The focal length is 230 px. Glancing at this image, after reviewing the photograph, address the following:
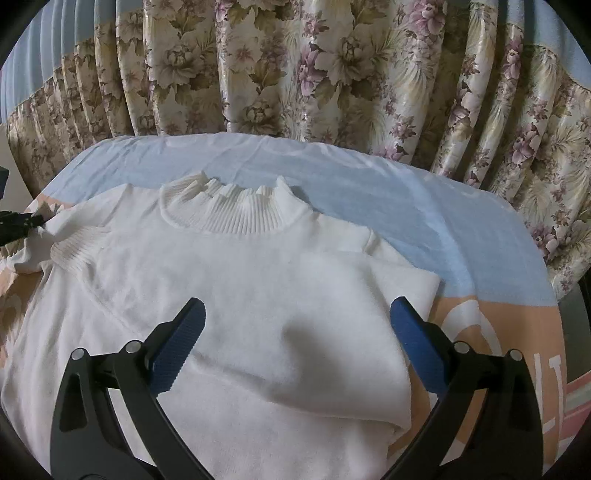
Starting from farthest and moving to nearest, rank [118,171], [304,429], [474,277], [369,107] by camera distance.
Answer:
1. [369,107]
2. [118,171]
3. [474,277]
4. [304,429]

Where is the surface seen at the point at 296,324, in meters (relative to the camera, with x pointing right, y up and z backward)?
(0.001, -0.063, -0.155)

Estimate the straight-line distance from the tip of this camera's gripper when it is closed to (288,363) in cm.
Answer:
4.9

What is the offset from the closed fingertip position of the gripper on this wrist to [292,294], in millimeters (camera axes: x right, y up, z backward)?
(-4, -8, -43)

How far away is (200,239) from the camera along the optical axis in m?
0.205

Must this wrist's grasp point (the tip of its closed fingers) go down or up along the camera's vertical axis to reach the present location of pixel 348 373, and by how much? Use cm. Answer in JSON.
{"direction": "down", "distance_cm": 5.5}

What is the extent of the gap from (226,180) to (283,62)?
0.418m

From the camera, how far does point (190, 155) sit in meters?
0.325

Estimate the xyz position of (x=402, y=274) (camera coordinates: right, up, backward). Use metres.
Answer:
(0.093, -0.033, -0.181)

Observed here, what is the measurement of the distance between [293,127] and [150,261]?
0.487 meters

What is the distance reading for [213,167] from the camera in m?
0.297

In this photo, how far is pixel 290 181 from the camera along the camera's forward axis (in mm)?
279

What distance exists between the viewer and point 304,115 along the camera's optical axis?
1.476 feet

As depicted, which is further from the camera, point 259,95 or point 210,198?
point 259,95

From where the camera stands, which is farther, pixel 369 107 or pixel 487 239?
pixel 369 107

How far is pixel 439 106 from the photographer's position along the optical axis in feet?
1.260

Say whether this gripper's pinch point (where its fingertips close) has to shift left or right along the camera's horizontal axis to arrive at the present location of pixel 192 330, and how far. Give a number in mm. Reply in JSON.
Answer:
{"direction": "left", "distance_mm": 49}

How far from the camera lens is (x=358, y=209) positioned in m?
0.249

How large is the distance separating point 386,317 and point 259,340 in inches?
3.77

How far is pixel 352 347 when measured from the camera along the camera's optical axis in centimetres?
14.3

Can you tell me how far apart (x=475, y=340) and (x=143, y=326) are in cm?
28.3

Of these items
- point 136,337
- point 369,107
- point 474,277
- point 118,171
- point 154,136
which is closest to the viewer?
point 136,337

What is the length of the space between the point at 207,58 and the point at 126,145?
1.143 ft

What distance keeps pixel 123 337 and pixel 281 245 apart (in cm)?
16.3

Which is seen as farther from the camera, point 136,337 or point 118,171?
point 118,171

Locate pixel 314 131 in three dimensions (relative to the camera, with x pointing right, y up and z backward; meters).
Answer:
(0.042, 0.235, -0.470)

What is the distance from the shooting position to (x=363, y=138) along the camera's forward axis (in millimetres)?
538
